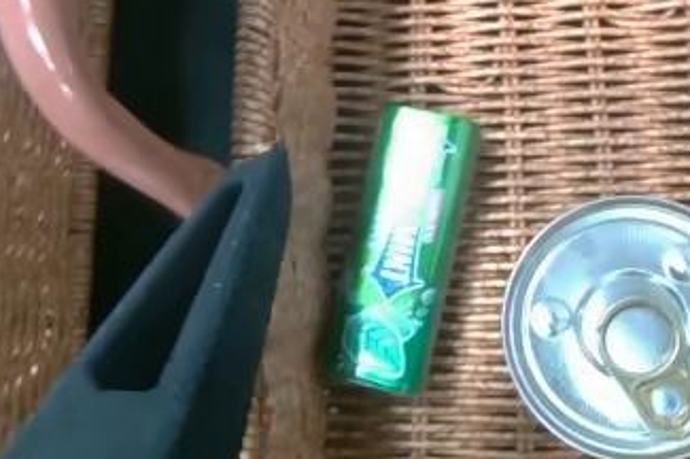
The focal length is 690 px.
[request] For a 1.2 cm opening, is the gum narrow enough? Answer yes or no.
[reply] no
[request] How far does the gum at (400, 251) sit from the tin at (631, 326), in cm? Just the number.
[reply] 6.9
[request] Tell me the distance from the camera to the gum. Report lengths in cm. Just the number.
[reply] 20.2
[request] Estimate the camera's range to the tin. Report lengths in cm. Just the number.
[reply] 16.8
